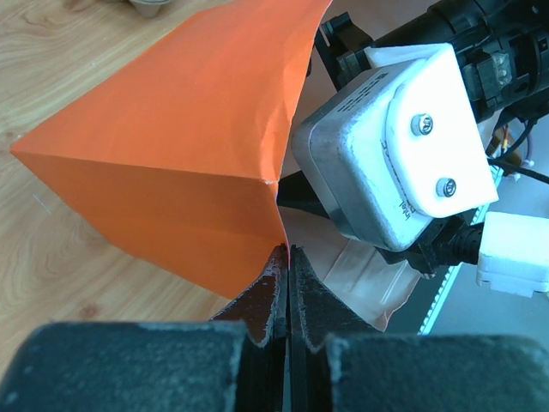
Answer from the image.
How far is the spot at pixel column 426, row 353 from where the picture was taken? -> 0.03 m
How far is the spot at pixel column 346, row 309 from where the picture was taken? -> 0.09 m
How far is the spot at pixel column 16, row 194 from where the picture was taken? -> 0.33 m
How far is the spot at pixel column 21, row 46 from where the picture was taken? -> 0.38 m
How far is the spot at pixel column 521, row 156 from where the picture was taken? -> 0.54 m
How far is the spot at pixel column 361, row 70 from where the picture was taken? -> 0.16 m
